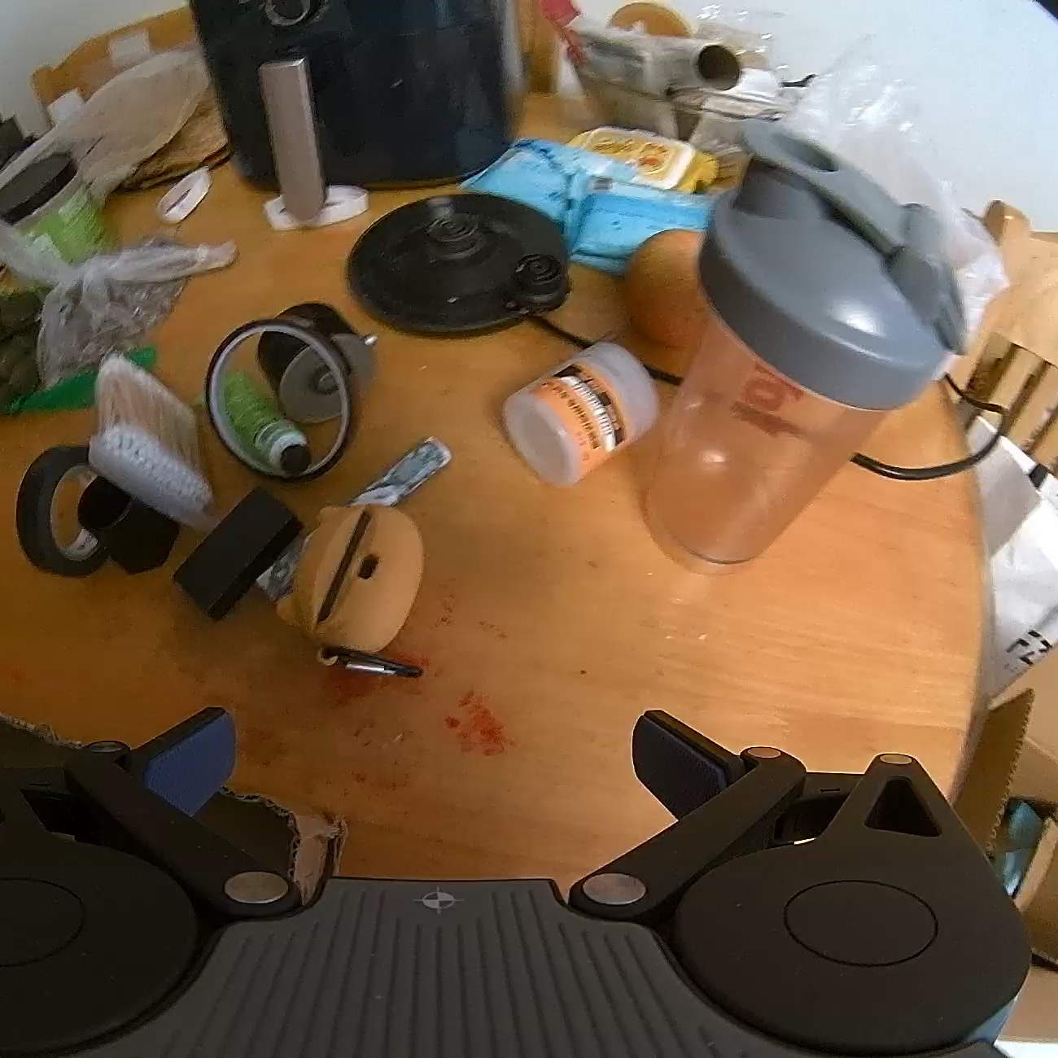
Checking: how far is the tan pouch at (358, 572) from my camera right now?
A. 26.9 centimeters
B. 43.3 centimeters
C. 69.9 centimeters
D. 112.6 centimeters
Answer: A
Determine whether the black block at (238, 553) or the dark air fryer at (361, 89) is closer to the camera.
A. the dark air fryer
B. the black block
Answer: B
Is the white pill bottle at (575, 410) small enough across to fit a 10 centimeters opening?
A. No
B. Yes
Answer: B
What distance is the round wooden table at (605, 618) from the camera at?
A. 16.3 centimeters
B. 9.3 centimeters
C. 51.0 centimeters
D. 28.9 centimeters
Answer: D
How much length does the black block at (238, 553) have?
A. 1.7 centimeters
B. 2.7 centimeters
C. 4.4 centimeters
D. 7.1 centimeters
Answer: D
